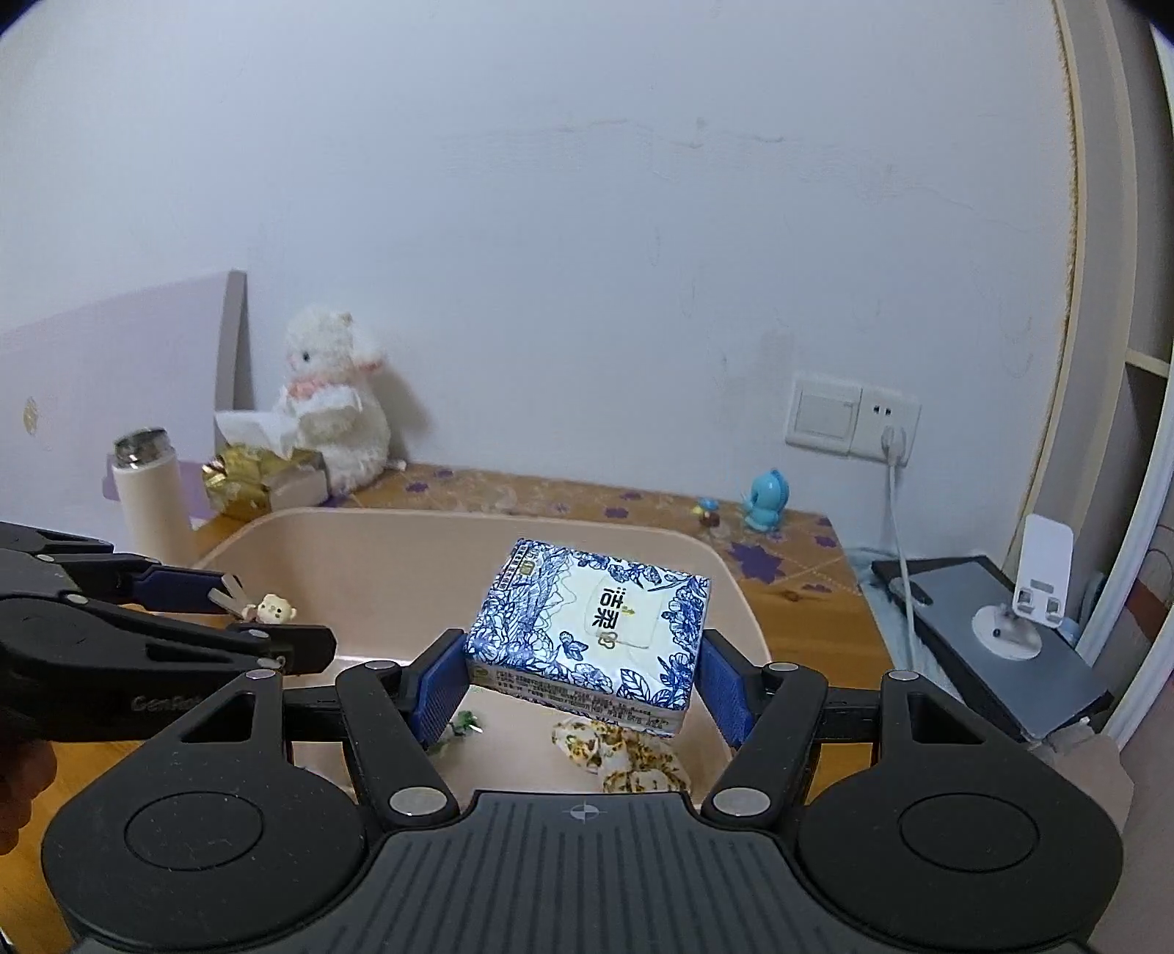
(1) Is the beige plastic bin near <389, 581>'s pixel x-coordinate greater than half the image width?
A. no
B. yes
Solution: A.
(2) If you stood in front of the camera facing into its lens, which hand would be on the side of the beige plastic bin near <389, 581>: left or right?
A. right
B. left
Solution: A.
